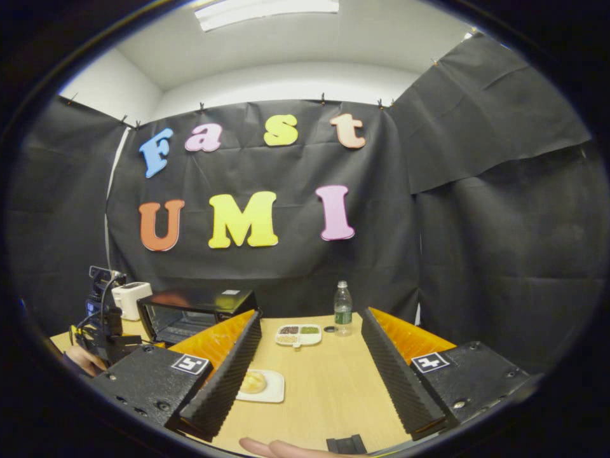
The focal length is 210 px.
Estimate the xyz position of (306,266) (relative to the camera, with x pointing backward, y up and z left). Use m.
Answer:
(-0.982, -0.209, -0.007)

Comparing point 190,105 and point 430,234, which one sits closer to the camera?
point 430,234

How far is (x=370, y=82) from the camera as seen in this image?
1346mm

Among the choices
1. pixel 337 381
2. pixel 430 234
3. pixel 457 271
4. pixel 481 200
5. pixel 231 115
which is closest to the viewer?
pixel 337 381

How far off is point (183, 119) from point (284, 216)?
1100 millimetres

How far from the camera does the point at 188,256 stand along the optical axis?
94.2 cm

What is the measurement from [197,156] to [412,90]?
141.7 cm

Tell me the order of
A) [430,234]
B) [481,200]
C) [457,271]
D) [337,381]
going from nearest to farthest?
[337,381]
[481,200]
[457,271]
[430,234]

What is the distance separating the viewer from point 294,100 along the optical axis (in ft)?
3.88

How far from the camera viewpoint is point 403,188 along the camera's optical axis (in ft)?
3.54

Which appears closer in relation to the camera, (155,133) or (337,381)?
(337,381)

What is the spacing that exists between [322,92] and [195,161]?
110.8cm

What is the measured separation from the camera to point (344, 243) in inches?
39.88

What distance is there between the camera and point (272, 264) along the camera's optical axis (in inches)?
38.47

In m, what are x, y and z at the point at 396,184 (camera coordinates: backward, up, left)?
(-1.085, 0.299, -0.533)

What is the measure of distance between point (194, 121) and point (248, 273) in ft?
3.86

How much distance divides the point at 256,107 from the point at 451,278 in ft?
5.22

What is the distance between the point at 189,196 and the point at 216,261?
1.430ft

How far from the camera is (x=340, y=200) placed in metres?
1.04

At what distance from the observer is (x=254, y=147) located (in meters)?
1.08

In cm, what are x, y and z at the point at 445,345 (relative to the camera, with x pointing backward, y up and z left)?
(-7.3, -7.1, -7.5)

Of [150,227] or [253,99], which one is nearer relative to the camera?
[150,227]

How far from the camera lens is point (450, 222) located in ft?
2.45
